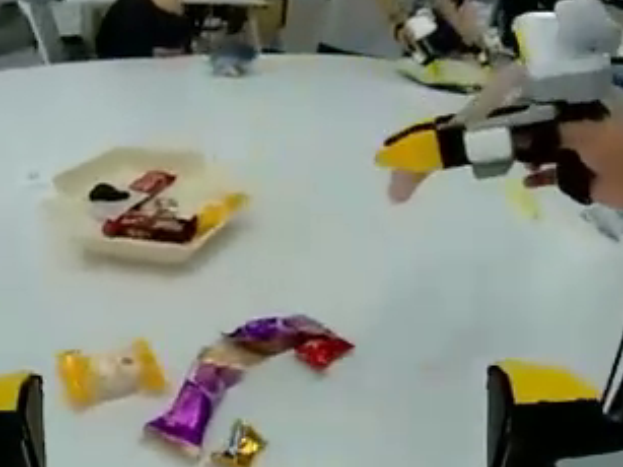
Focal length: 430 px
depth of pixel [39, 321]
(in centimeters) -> approximately 29 cm
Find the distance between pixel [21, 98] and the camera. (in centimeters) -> approximately 66 cm
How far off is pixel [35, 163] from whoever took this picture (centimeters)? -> approximately 48 cm
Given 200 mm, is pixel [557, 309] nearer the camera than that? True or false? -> false
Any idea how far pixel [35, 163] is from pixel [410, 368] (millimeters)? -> approximately 511 mm
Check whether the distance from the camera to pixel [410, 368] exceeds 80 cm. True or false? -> false
